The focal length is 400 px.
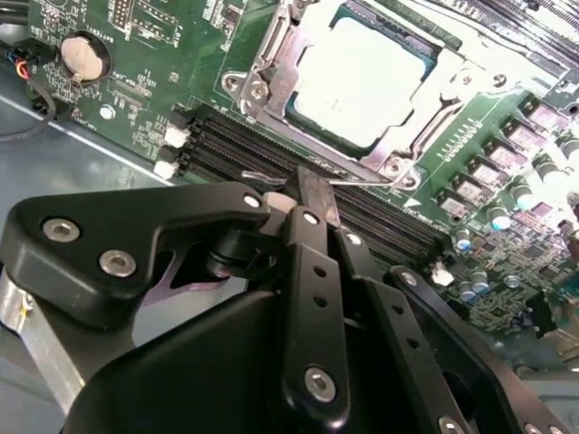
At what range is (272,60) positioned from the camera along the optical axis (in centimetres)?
16.2

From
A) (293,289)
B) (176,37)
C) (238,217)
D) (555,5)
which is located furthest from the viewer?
(176,37)

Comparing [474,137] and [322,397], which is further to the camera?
[474,137]

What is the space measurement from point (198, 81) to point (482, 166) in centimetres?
13.2

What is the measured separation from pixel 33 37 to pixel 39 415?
16.6cm

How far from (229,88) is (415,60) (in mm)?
80

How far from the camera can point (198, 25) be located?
0.165 metres

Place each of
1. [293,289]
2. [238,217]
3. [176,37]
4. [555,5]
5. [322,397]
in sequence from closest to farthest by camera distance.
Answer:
[322,397] → [293,289] → [238,217] → [555,5] → [176,37]

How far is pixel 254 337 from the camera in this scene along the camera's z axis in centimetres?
7.7

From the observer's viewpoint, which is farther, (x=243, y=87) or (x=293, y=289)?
(x=243, y=87)

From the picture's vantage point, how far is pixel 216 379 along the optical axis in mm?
65

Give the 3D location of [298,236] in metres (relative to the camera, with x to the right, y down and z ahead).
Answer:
(0.003, 0.006, 0.110)

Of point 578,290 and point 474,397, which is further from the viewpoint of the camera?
point 578,290

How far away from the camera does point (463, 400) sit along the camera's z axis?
0.097 metres

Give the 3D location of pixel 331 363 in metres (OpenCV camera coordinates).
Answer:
(0.008, 0.026, 0.070)

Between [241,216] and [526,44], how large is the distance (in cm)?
12.4

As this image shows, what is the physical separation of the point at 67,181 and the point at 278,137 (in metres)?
0.102

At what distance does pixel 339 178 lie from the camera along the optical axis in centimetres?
19.8

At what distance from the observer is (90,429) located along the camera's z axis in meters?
0.051

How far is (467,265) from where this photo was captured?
0.715 feet

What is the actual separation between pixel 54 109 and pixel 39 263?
0.152 metres

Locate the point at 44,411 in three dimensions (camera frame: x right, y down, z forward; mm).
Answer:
(-77, 61, 121)

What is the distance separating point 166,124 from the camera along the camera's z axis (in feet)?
0.648
